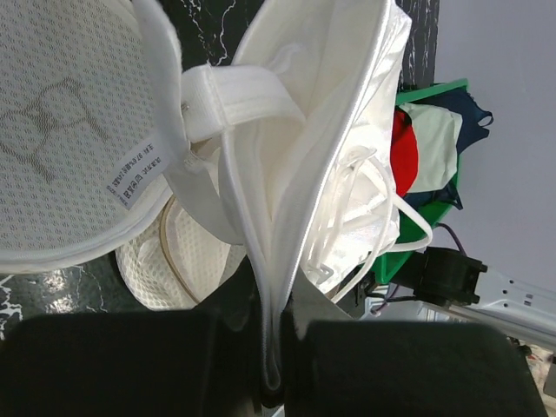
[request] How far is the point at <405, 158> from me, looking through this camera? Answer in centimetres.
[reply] 47.1 cm
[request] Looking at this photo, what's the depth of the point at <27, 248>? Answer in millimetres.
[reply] 175 mm
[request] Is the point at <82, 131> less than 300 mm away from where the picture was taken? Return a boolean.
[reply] true
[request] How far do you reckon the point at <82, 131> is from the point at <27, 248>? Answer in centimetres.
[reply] 7.1 cm
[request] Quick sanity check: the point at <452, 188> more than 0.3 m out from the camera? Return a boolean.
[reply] true
